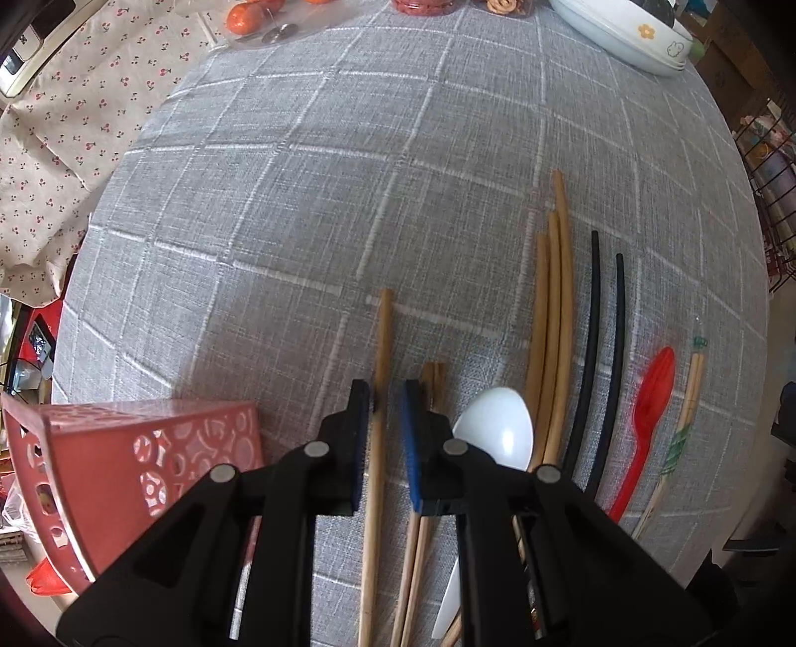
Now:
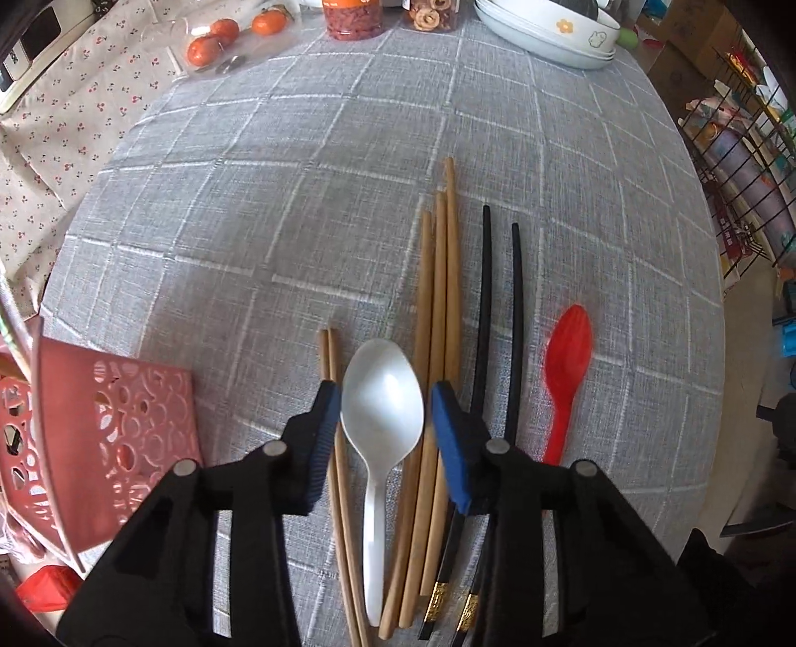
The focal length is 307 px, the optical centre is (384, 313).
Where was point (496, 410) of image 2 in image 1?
[588, 446]
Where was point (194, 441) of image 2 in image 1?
hidden
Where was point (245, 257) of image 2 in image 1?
[328, 270]
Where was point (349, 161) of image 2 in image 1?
[449, 161]
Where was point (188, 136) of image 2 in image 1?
[236, 112]
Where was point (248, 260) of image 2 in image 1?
[332, 274]
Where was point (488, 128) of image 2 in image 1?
[586, 137]
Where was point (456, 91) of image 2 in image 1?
[550, 89]
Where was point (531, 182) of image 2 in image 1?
[629, 205]
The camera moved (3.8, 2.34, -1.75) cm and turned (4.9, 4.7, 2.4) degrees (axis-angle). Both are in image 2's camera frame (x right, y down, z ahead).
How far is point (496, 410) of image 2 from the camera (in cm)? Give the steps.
Match in image 1: (588, 446)
Lens distortion: too large to triangulate
Depth by eye: about 13.0 cm
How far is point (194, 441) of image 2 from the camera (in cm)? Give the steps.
Match in image 1: hidden, so can't triangulate
Depth by eye: about 12.4 cm
